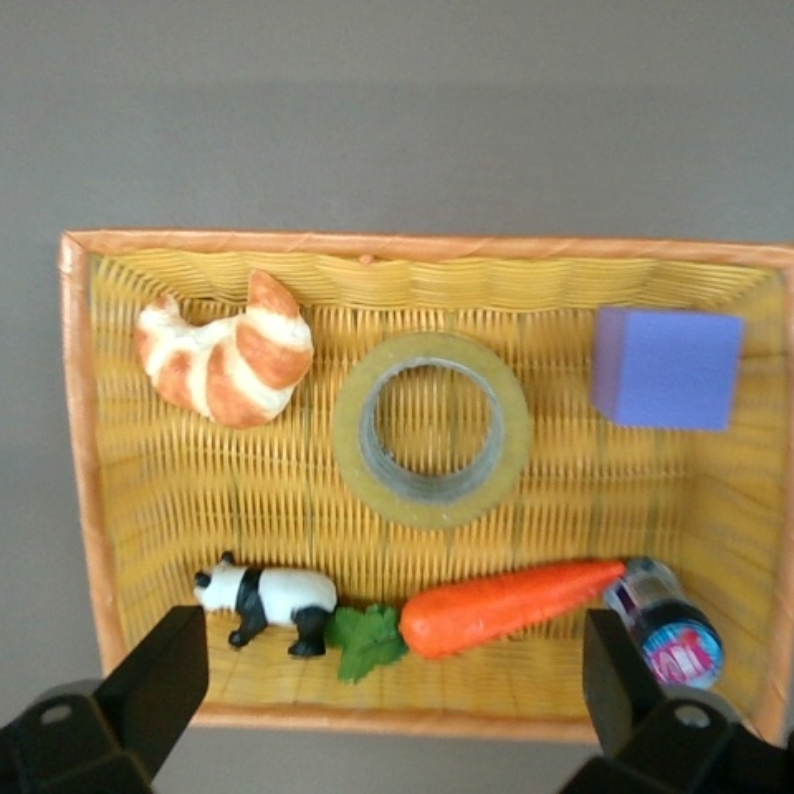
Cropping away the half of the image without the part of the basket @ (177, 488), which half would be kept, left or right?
left
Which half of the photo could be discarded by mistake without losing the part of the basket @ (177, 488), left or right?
right
